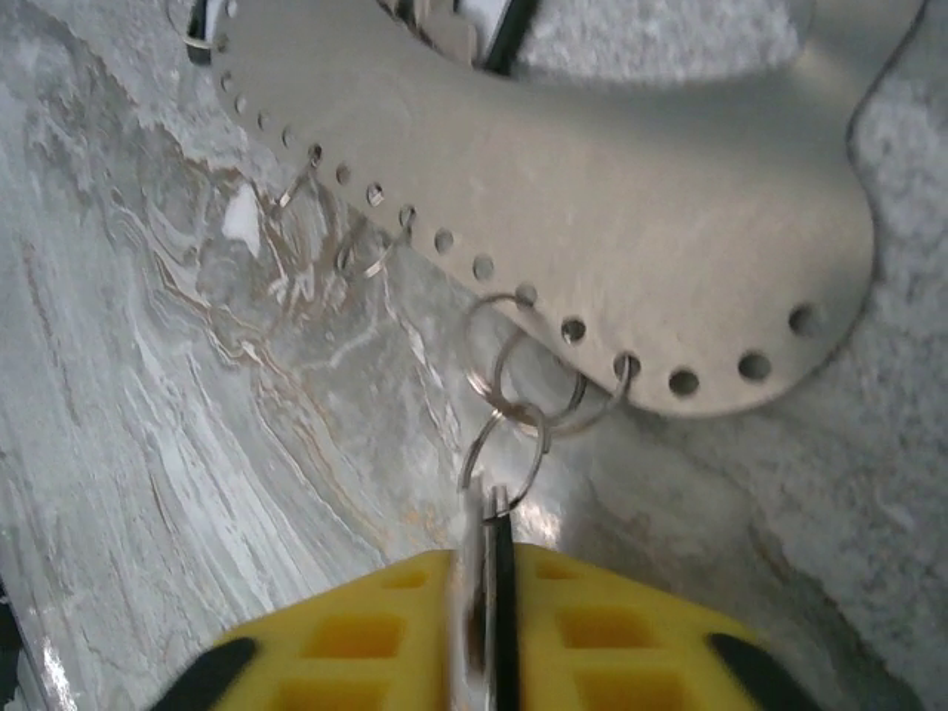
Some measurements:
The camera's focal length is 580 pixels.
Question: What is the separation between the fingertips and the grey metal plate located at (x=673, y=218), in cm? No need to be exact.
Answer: Roughly 6 cm

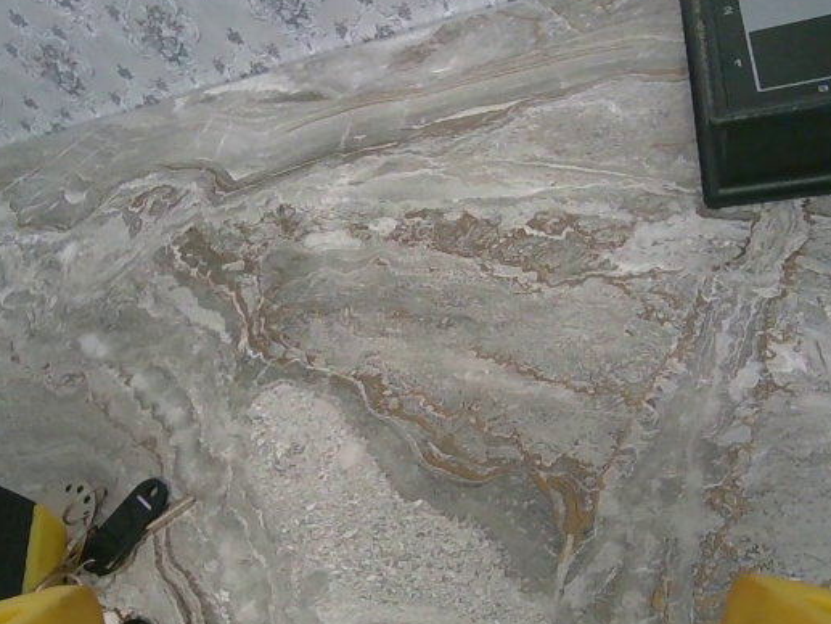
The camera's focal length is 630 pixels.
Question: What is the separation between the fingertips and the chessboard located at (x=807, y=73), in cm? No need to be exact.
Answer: Roughly 26 cm

